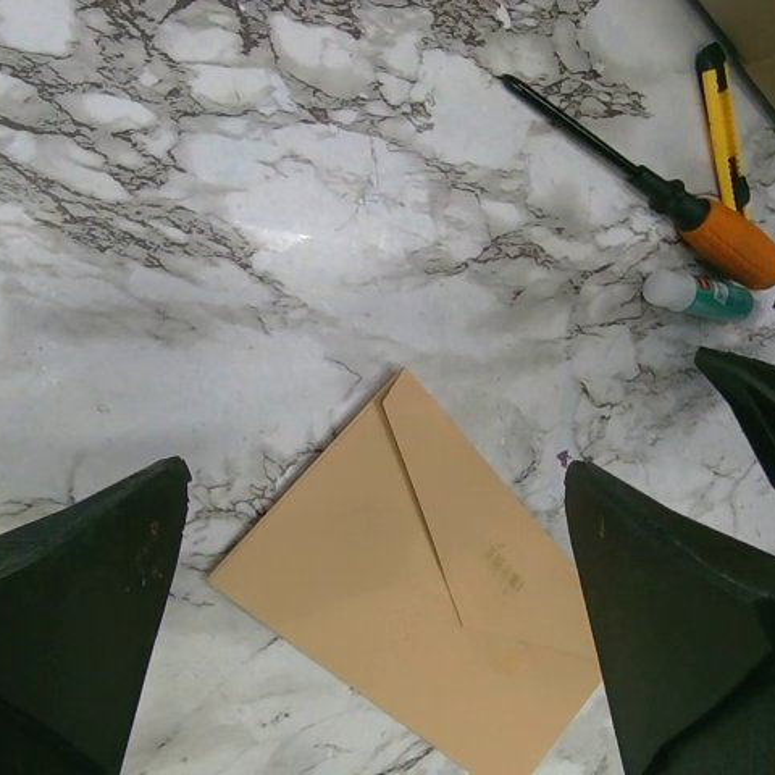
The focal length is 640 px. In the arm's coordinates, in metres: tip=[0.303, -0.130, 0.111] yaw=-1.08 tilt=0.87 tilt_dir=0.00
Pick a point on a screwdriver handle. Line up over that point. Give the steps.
Screwdriver handle: pixel (727, 241)
Where the gripper would land: (258, 416)
Gap right in the image ~ 0.229 m
Gap up in the image ~ 0.073 m
Image right, in the arm's axes = (cos(yaw), sin(yaw)) = (cos(-1.08), sin(-1.08)) = (0.471, -0.882)
Image up, in the arm's axes = (-sin(yaw), cos(yaw)) = (0.882, 0.471)
Move = gap right * image right + gap up * image up = 0.229 * (0.471, -0.882) + 0.073 * (0.882, 0.471) = (0.172, -0.168) m
Target = tip + move = (0.303, -0.130) + (0.172, -0.168) = (0.475, -0.298) m
Length of the move = sqrt(0.172**2 + (-0.168)**2) = 0.240 m
Lined up to begin with (within 0.02 m)? 0.240 >= 0.02, so no
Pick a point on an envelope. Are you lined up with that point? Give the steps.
Envelope: pixel (401, 565)
Where the gripper would land: (258, 416)
Gap right in the image ~ 0.060 m
Gap up in the image ~ -0.071 m
Image right, in the arm's axes = (cos(yaw), sin(yaw)) = (cos(-1.08), sin(-1.08)) = (0.471, -0.882)
Image up, in the arm's axes = (-sin(yaw), cos(yaw)) = (0.882, 0.471)
Move = gap right * image right + gap up * image up = 0.060 * (0.471, -0.882) + (-0.071) * (0.882, 0.471) = (-0.034, -0.086) m
Target = tip + move = (0.303, -0.130) + (-0.034, -0.086) = (0.269, -0.216) m
Length of the move = sqrt((-0.034)**2 + (-0.086)**2) = 0.092 m
Lined up (within 0.02 m)? 0.092 >= 0.02, so no
